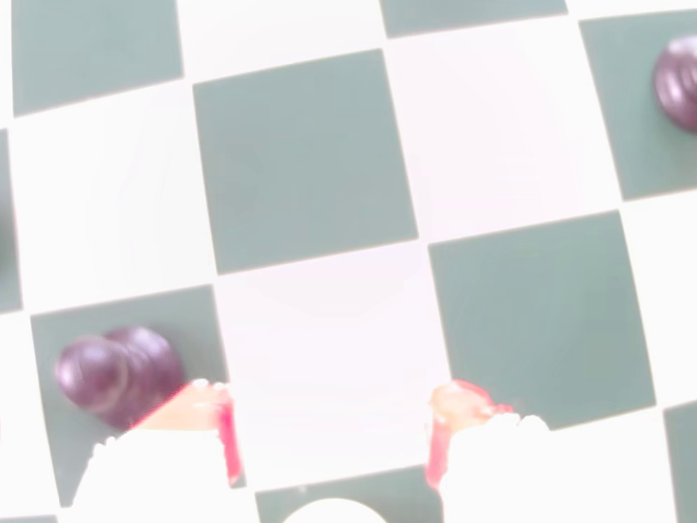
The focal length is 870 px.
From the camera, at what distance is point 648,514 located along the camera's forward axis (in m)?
0.153

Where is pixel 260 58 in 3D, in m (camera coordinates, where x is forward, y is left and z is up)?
(0.169, 0.018, 0.040)

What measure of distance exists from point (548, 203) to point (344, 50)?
5.0cm

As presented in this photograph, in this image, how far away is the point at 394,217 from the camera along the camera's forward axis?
16.3cm

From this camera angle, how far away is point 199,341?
0.531 ft

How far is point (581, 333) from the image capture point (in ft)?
0.522

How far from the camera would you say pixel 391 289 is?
0.531 feet

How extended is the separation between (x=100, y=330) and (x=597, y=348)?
0.096 metres

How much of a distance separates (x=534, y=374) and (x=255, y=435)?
5.3cm

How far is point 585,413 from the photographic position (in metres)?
0.157

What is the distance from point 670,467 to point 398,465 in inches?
2.11

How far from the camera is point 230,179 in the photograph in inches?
6.52

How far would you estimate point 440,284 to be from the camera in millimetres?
161

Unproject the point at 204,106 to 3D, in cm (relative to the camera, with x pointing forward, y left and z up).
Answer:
(16.8, 2.8, 3.1)

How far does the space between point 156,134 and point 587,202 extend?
0.281ft

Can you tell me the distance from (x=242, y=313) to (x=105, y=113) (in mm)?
50

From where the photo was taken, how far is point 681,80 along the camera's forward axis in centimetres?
15.6

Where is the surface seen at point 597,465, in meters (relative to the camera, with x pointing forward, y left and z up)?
(0.155, -0.047, -0.039)
